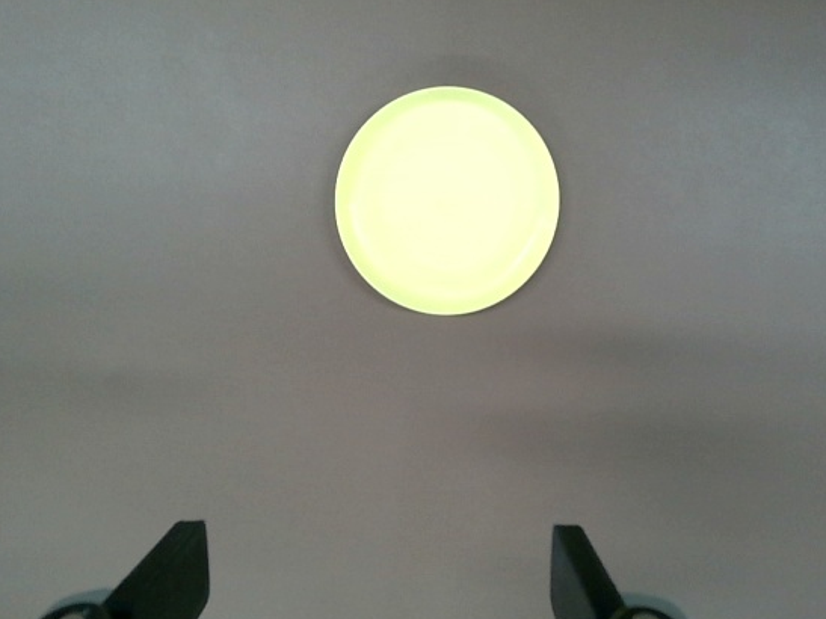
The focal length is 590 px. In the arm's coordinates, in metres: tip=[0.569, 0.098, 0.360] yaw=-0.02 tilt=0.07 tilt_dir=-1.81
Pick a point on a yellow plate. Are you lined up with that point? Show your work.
Yellow plate: at (446, 197)
Where the gripper would land: (415, 319)
Offset right in the image ≈ 0.027 m
Offset up in the image ≈ 0.106 m
Image right, in the arm's axes = (cos(yaw), sin(yaw)) = (cos(-0.02), sin(-0.02)) = (1.000, -0.020)
Image up, in the arm's axes = (-sin(yaw), cos(yaw)) = (0.020, 1.000)
Move = offset right × image right + offset up × image up = 0.027 × (1.000, -0.020) + 0.106 × (0.020, 1.000) = (0.029, 0.105) m
Target = tip + move = (0.569, 0.098) + (0.029, 0.105) = (0.598, 0.203) m
Distance to move = √(0.029² + 0.105²) = 0.109 m
Lined up (within 0.02 m)? 0.109 ≥ 0.02, so no
